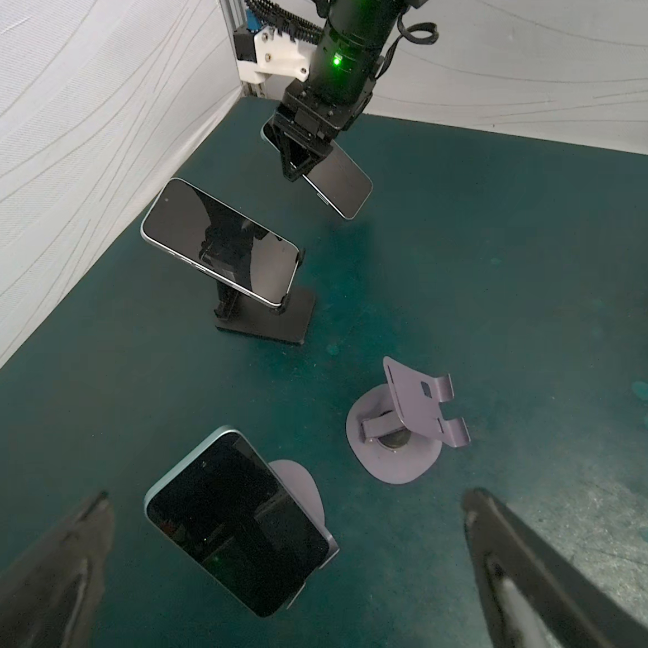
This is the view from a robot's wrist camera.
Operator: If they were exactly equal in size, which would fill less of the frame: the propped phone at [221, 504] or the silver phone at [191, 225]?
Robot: the silver phone
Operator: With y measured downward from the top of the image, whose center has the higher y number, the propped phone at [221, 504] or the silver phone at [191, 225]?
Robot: the propped phone
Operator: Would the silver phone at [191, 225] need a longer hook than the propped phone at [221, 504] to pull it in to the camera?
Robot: yes
